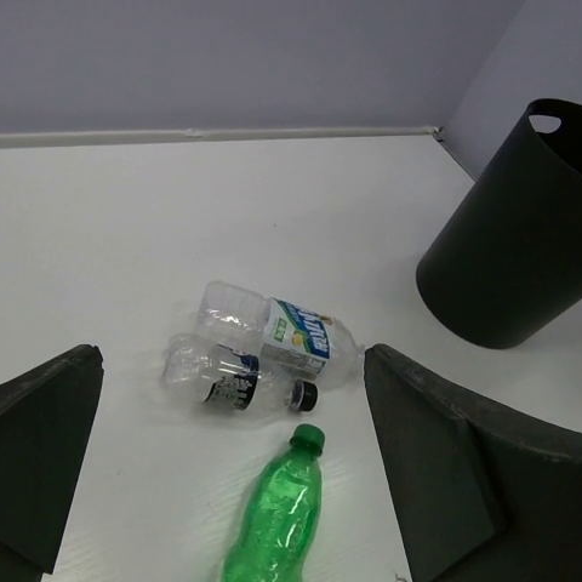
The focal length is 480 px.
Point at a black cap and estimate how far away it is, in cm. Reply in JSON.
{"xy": [303, 393], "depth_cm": 46.7}
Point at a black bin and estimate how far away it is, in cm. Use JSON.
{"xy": [543, 229], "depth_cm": 47.9}
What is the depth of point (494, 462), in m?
0.07
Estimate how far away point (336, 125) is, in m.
0.88
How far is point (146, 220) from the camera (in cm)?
60.2
